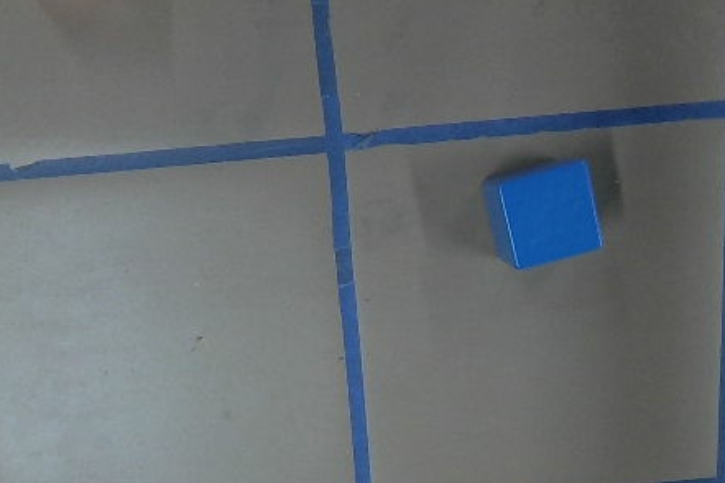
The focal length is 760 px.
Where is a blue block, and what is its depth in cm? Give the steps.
Location: (541, 207)
Edge pixels: (533, 170), (554, 260)
Apparent size = √((554 - 533)² + (260 - 170)²) = 92 px
Actual size ≈ 4.9 cm
Distance from the camera = focal length · actual size / apparent size = 760 · 4.9 / 92 = 40.5 cm
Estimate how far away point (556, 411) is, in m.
0.490
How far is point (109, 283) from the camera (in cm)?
46.2
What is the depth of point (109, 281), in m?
0.462
